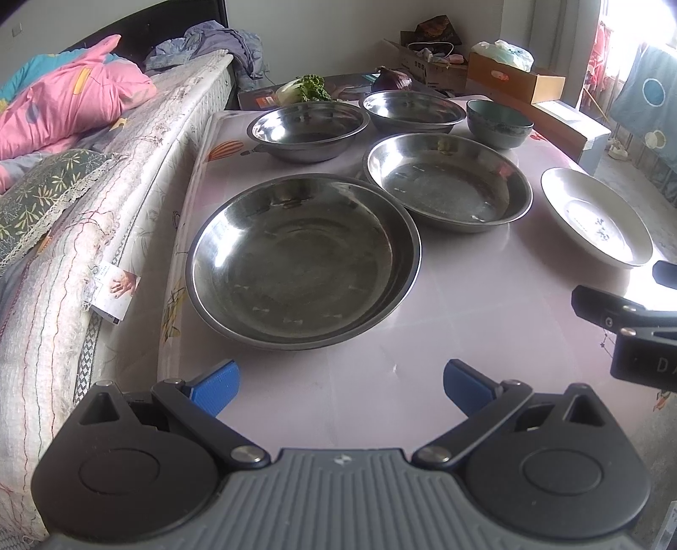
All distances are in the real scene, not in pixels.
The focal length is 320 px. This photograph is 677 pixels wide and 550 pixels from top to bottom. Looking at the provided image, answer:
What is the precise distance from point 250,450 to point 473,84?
136.0 centimetres

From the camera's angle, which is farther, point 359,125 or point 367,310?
point 359,125

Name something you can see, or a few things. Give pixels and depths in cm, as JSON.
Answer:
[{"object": "large steel plate", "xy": [303, 259], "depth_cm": 28.6}, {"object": "white ceramic plate", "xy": [596, 222], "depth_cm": 30.6}, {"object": "bed", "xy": [105, 177], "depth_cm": 31.6}]

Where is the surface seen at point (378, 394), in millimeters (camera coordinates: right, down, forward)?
(26, 73, 210)

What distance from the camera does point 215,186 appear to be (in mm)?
376

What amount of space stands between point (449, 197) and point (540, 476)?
0.333 m

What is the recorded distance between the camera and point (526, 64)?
0.798 meters

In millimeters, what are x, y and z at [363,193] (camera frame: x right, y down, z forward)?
(21, -92, 294)

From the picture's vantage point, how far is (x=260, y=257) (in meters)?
0.289

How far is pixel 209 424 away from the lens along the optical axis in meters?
0.070

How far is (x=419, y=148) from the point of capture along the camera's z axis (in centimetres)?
37.5

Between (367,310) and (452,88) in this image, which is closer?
(367,310)

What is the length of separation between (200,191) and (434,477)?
42.0cm

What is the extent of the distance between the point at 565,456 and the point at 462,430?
0.089 feet

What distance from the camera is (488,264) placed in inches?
10.89

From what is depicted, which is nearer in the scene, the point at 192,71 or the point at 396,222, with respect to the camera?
the point at 396,222

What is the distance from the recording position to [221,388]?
0.117 m

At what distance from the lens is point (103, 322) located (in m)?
0.280
